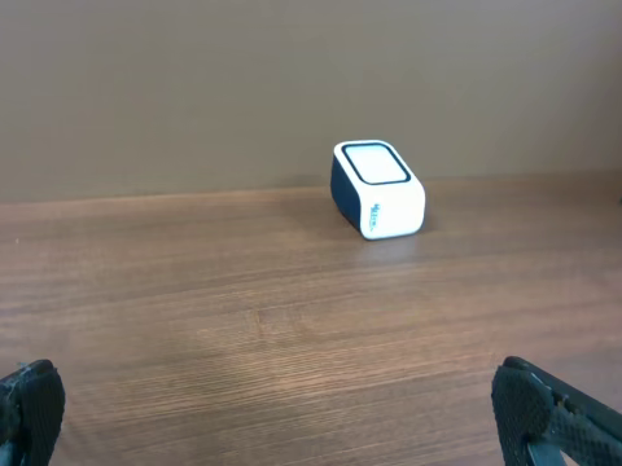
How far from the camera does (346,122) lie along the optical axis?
2.081 ft

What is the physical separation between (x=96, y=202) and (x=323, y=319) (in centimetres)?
38.0

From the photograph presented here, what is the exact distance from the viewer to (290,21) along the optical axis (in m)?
0.542

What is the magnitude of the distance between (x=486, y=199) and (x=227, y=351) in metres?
0.487

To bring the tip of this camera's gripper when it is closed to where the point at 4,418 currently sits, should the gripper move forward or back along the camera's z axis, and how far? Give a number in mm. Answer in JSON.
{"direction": "back", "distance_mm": 24}

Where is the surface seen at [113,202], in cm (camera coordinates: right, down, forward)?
(-27.9, -4.3, 57.3)

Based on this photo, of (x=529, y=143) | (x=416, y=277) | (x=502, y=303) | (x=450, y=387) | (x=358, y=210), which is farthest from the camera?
(x=529, y=143)

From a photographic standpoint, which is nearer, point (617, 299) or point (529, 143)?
point (617, 299)

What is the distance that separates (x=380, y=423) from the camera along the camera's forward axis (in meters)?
0.295

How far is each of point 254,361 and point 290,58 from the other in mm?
409

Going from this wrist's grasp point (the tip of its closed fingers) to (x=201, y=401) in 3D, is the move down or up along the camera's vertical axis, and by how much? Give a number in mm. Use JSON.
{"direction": "down", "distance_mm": 88}

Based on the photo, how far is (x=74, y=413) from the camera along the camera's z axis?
0.278 meters

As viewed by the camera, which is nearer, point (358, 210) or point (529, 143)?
point (358, 210)

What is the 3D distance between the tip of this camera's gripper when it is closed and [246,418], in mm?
219

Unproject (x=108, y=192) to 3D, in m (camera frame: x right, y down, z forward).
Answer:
(-0.291, -0.059, 0.583)

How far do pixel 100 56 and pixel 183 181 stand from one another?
0.193 m

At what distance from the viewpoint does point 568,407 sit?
0.248ft

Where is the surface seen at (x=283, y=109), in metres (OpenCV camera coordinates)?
(-0.041, -0.176, 0.596)

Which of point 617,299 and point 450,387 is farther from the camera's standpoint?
point 617,299

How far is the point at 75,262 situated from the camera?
43.9cm

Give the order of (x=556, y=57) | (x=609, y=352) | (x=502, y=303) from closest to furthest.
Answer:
1. (x=609, y=352)
2. (x=502, y=303)
3. (x=556, y=57)

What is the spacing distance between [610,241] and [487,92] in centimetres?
27.8

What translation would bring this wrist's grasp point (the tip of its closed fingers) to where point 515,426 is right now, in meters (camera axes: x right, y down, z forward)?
(0.049, 0.005, -0.008)

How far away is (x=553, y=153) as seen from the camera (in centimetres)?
77.4

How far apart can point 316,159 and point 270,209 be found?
0.122 metres

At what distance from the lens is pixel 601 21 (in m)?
0.669

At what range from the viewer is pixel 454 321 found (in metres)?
0.401
